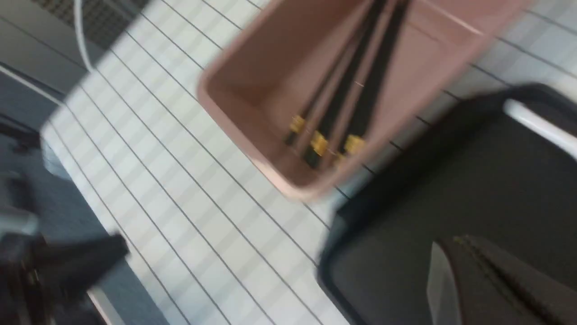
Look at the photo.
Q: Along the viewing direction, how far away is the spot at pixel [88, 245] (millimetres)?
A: Roughly 419mm.
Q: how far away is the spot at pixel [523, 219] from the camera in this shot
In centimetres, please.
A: Roughly 38.1cm.
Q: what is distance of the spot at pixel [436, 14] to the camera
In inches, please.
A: Roughly 18.2in.
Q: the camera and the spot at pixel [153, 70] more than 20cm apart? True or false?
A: True.
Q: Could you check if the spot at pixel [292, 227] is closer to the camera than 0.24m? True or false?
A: False.
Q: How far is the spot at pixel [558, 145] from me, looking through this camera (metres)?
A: Roughly 0.379m.
